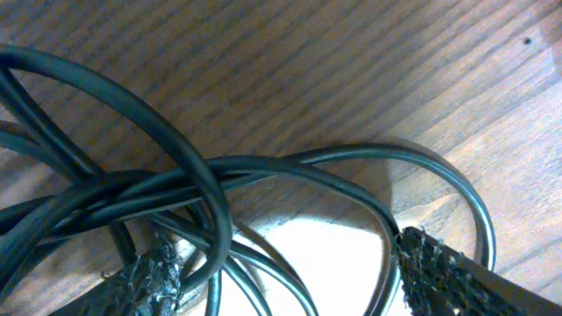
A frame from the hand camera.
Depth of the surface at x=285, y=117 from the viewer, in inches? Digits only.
3.4
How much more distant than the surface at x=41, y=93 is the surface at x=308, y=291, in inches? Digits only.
1.3
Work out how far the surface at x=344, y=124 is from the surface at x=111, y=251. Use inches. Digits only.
3.4
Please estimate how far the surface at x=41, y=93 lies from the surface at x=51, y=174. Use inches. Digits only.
0.9
